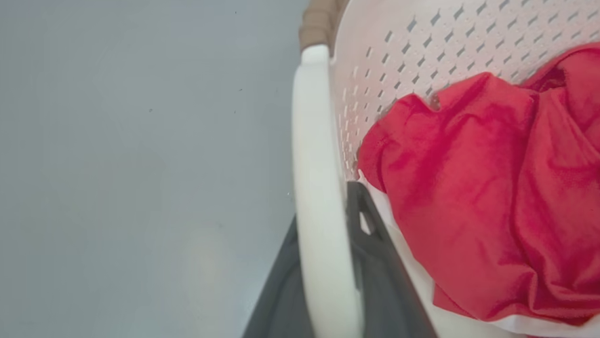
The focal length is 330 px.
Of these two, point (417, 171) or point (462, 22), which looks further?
point (417, 171)

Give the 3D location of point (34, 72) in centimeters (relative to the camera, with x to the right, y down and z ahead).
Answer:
(-34.4, -12.6, 45.2)

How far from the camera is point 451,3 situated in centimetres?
14.3

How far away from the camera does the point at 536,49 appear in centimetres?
17.2

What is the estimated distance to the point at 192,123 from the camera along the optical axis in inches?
17.07

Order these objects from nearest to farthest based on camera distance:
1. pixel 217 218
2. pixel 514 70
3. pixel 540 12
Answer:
1. pixel 540 12
2. pixel 514 70
3. pixel 217 218

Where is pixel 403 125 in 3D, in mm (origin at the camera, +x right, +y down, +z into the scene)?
(63, -26, 194)

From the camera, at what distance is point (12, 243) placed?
1.377 feet

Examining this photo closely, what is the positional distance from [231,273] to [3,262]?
0.877 feet

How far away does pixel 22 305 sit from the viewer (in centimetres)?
40.7

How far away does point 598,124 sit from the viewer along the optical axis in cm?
15.8

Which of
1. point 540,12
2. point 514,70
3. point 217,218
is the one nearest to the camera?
point 540,12

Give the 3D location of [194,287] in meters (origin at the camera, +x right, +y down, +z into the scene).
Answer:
(-0.113, 0.128, 0.386)

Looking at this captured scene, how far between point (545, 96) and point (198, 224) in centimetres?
36.2

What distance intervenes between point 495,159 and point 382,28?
0.106 m

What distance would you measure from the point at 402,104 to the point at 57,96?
0.451 metres

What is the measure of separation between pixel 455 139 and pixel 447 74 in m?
0.040

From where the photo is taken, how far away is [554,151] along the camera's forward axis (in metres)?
0.167

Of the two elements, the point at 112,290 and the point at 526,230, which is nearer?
the point at 526,230

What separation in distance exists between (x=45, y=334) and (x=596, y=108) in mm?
546

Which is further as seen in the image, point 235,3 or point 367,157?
point 235,3

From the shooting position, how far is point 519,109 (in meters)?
0.179

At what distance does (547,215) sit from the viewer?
0.541 ft
